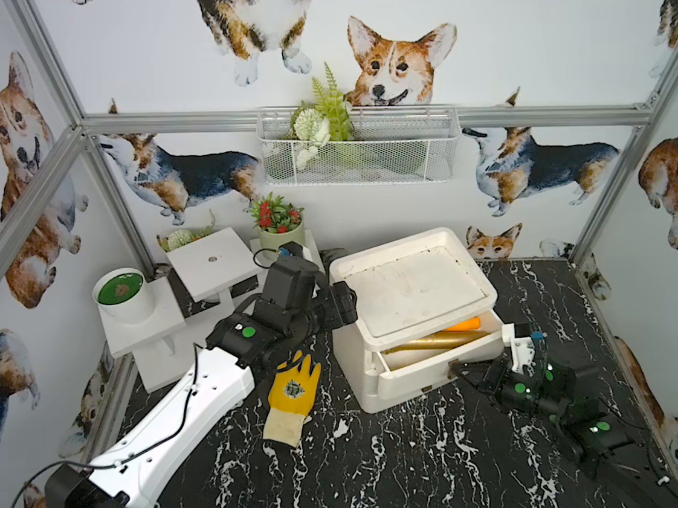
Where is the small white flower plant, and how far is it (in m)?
(177, 238), 1.069 m
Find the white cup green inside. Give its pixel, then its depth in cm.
(125, 293), 86.9 cm
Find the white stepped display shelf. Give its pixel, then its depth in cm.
(213, 267), 92.7 cm
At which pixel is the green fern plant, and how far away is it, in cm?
(329, 117), 82.5 cm
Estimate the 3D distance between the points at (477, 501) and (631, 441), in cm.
35.5
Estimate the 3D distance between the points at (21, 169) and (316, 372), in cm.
66.6
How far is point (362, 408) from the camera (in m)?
0.962
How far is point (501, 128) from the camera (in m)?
0.998
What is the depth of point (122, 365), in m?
1.090
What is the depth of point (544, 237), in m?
1.242
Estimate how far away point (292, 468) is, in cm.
88.6
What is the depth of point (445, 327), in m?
0.812
